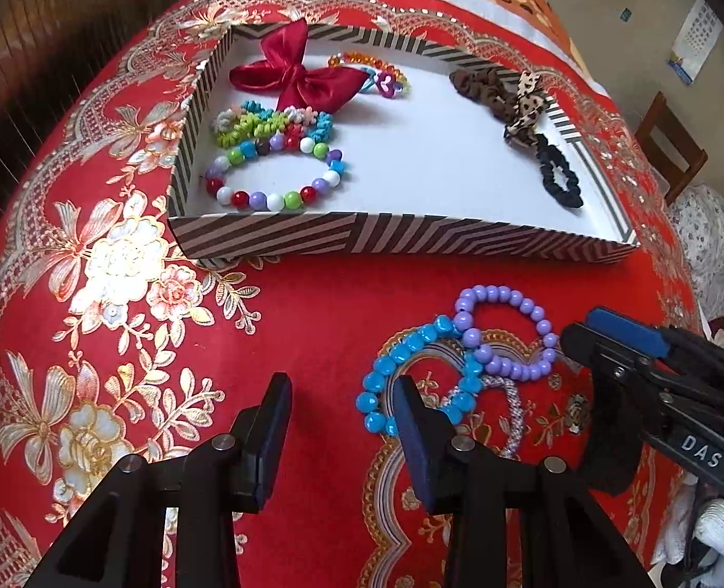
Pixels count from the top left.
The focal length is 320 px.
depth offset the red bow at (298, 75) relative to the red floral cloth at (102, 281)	5.9 centimeters
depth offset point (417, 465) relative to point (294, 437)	-4.6 centimeters
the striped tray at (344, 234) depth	13.9 centimeters
